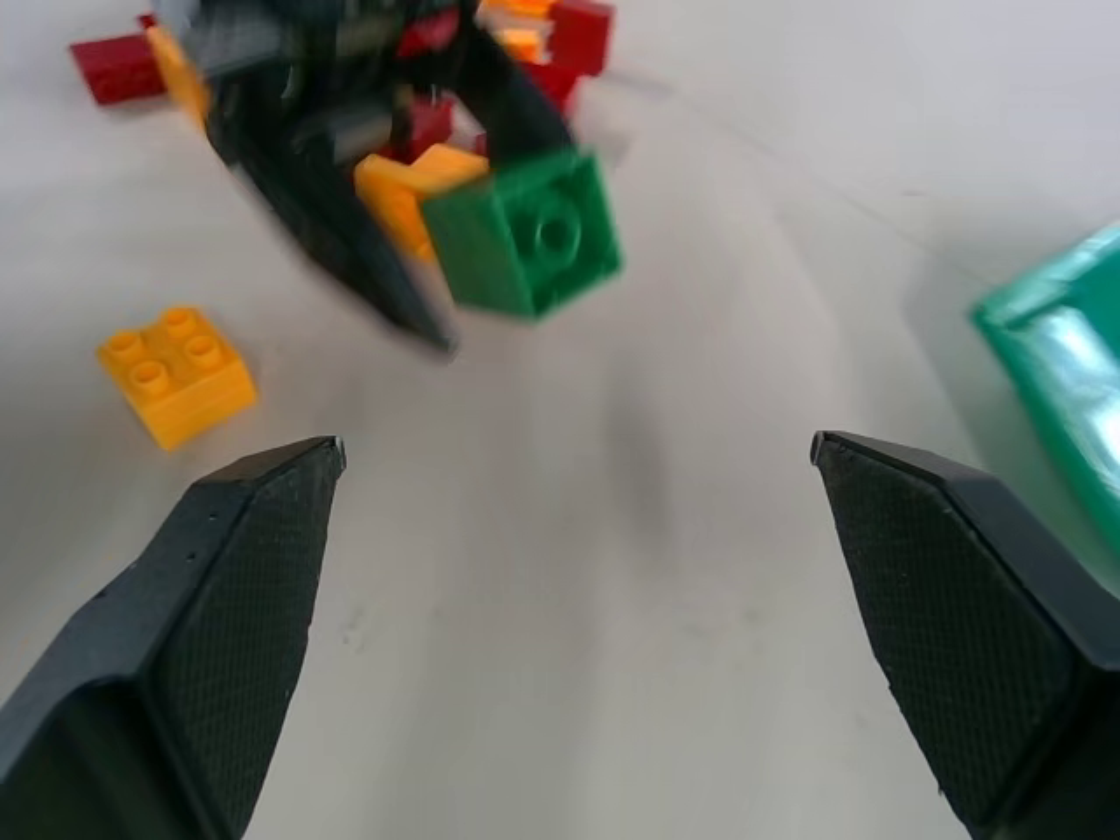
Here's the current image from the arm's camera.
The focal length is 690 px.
| the yellow-orange brick @ x=177, y=371 grasp width | 31mm |
| further back: the green block @ x=522, y=237 or the yellow-orange brick @ x=177, y=371 | the yellow-orange brick |
| est. distance the green block @ x=522, y=237 to the yellow-orange brick @ x=177, y=371 | 110mm |
| grip width for the green block @ x=522, y=237 | 45mm |
